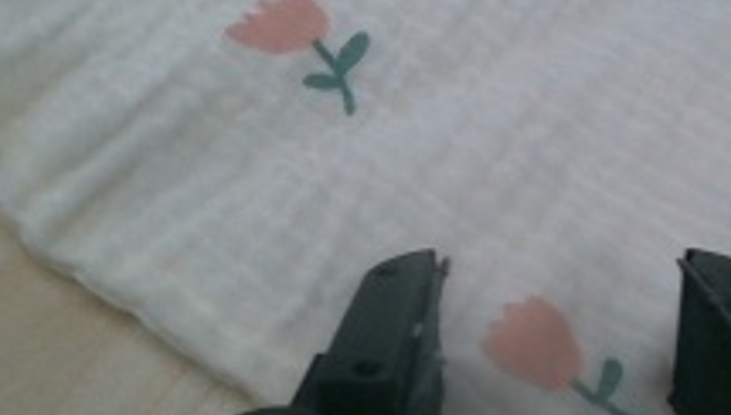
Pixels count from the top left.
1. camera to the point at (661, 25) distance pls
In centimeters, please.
~15.3 cm
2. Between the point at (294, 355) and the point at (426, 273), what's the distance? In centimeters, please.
~3.2 cm
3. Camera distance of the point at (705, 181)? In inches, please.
~5.2 in
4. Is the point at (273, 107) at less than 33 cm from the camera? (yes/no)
Yes
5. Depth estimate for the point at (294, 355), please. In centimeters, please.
~11.5 cm
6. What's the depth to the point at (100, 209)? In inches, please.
~5.1 in
